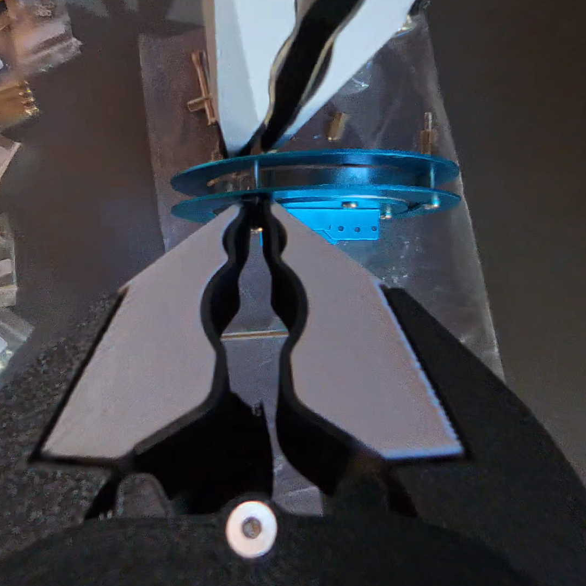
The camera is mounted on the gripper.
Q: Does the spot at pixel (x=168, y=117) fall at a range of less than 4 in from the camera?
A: no
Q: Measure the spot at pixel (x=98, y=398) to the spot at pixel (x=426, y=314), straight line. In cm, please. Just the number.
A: 6.3
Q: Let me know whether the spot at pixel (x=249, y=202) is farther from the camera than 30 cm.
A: no
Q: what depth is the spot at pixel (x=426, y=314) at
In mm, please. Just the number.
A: 92
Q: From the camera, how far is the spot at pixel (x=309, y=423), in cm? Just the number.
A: 7.2
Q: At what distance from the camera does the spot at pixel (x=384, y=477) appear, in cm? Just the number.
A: 6.6
